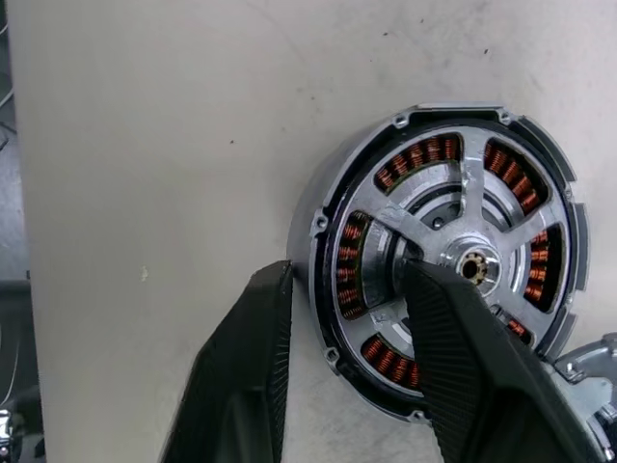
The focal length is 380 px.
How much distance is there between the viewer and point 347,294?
0.100 m

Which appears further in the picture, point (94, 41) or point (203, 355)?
point (94, 41)

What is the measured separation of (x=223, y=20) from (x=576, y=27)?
145mm

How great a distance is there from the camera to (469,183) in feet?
0.339

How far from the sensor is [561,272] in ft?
0.368

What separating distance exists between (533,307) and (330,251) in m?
0.060

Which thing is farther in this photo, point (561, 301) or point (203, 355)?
point (561, 301)

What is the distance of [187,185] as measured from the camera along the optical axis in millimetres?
115

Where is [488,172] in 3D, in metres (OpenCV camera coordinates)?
(0.052, -0.018, 0.107)

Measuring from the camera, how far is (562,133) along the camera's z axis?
0.156 meters

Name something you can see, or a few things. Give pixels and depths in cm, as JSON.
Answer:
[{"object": "spoked rotor", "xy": [467, 255], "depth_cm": 9.6}, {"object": "motor housing", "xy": [328, 240], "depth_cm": 9.6}]

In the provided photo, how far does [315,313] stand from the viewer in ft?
0.334

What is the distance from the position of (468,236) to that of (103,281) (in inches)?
4.02

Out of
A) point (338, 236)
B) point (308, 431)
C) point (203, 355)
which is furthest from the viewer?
point (308, 431)

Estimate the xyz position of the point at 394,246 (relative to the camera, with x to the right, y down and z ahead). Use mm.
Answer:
(23, 3, 98)

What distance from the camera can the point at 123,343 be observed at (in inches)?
4.42

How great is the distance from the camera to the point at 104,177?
108 millimetres

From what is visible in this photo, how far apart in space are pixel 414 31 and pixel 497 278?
9.2 cm
